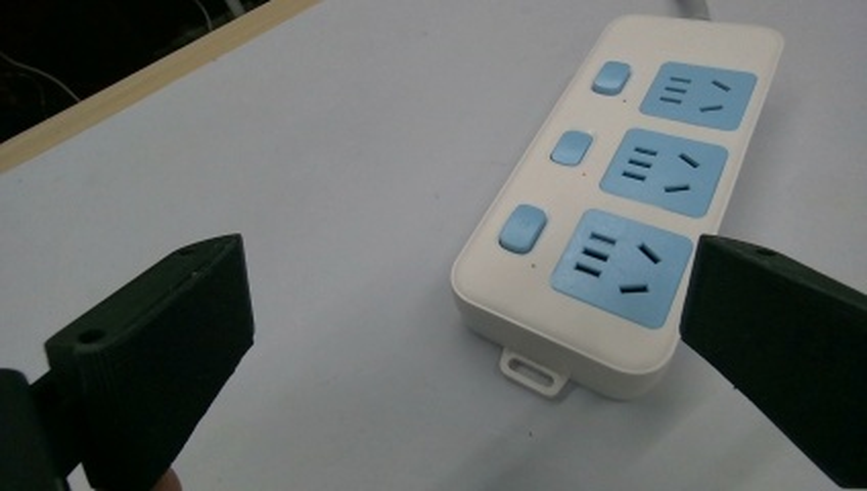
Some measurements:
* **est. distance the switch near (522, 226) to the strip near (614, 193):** 3 cm.
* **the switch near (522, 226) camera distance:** 15 cm.
